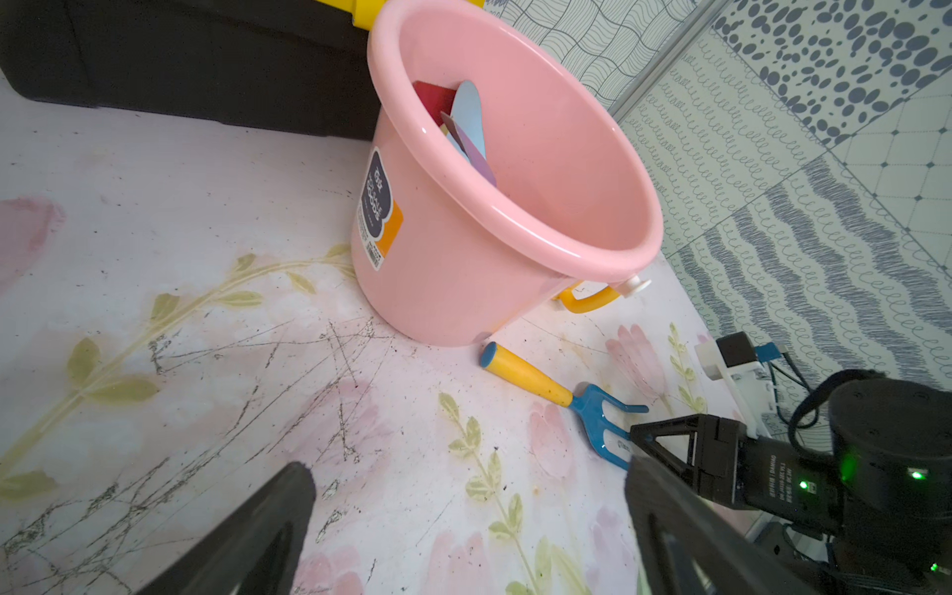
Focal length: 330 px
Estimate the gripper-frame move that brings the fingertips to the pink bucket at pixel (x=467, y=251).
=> 0.1 centimetres left, 2.3 centimetres up and 11.0 centimetres forward
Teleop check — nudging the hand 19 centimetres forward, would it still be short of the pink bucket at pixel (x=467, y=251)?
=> No
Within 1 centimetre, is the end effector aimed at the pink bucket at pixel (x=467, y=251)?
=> No
